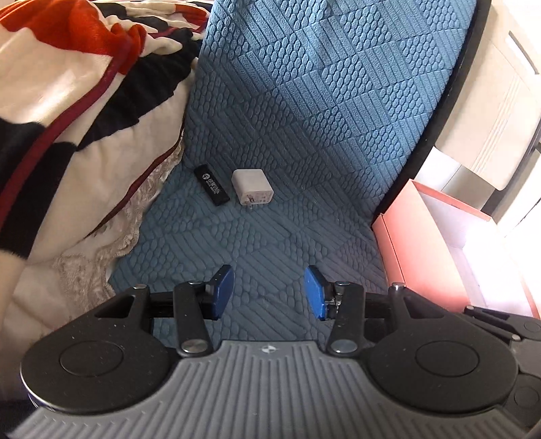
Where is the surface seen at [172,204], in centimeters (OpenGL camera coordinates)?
(-13.7, 1.4, -33.9)

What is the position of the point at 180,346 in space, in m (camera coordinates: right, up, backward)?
(-0.025, -0.036, -0.060)

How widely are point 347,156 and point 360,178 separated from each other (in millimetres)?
47

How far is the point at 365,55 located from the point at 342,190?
9.31 inches

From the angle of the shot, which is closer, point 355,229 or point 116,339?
point 116,339

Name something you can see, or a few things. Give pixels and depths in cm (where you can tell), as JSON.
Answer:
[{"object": "white charger plug", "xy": [253, 186], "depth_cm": 38.9}, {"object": "white panel", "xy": [490, 118]}, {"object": "black USB stick", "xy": [212, 186], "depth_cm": 38.6}, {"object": "pink open box", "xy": [436, 243], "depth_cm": 28.8}, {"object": "blue quilted mat", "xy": [304, 135], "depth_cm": 38.0}]

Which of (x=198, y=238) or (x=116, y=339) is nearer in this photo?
(x=116, y=339)

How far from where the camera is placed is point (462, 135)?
1.107ft

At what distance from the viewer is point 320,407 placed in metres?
0.042

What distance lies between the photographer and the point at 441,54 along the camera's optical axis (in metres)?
0.256

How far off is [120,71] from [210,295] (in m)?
0.245

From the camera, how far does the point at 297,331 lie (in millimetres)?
277

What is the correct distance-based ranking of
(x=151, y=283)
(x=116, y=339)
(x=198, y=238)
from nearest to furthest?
(x=116, y=339) → (x=151, y=283) → (x=198, y=238)

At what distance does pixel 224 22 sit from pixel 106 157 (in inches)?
9.07

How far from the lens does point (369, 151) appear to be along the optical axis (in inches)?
15.09

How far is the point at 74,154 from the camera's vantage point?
15.4 cm

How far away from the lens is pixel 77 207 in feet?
0.520

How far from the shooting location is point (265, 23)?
0.265 meters
